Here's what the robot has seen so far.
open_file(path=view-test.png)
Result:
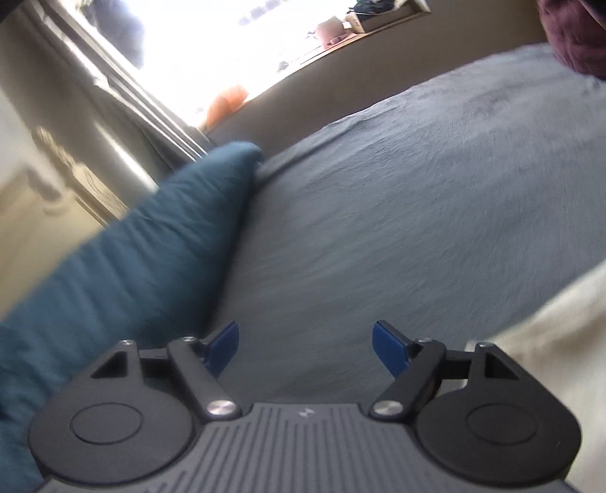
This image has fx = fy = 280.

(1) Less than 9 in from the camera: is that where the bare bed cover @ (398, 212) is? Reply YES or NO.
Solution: NO.
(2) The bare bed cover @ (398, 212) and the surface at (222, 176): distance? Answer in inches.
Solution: 17.4 in.
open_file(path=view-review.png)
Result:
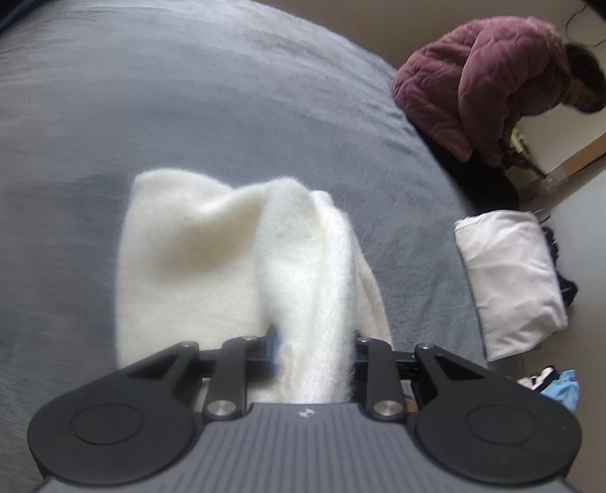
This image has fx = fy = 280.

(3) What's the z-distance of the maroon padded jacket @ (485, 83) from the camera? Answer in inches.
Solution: 18.9 in.
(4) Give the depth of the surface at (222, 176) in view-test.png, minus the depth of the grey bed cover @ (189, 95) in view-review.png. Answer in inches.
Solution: 13.4 in.
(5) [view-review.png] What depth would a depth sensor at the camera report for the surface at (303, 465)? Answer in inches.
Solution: 1.8 in.
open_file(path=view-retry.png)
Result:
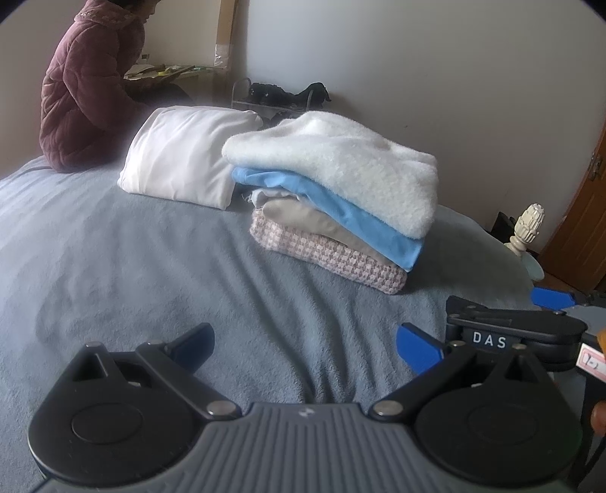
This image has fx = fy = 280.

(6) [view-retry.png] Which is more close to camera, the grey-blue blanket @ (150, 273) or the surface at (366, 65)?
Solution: The grey-blue blanket @ (150, 273).
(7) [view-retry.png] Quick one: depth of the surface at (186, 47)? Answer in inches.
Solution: 55.4 in.
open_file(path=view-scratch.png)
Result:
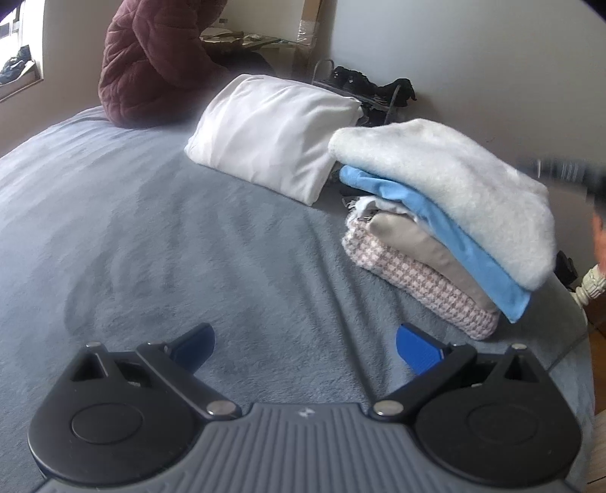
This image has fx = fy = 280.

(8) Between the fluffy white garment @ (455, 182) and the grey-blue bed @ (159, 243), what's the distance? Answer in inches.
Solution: 14.1 in.
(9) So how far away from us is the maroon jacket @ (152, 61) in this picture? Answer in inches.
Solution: 20.2 in.
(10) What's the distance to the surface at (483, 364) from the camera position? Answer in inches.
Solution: 3.2 in.
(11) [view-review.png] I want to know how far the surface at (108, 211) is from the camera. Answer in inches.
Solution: 9.0 in.
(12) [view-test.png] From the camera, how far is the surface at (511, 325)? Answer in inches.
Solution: 9.5 in.
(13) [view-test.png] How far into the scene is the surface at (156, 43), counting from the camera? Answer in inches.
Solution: 51.8 in.
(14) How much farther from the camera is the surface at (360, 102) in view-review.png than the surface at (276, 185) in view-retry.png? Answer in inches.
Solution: 8.7 in.
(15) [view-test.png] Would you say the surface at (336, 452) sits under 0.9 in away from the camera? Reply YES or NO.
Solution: NO.
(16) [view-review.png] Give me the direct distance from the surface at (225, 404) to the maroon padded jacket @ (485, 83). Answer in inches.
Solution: 30.0 in.
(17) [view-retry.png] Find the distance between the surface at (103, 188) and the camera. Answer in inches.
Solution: 20.7 in.
